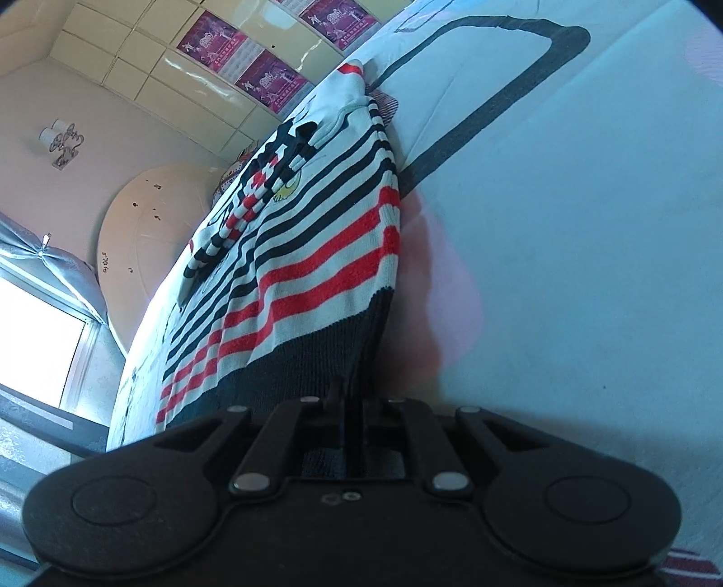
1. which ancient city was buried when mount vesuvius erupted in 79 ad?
pompeii was buried under ash and pumice.
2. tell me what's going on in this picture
a dark gripper is up against a striped knit garment laid out on a pale patterned cloth, with a tiled wall, some posters and a bright window behind.
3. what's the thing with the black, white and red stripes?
a knitted piece of clothing
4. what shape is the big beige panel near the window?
it's rounded, like a big disc.
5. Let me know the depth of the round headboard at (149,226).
~1.603 m.
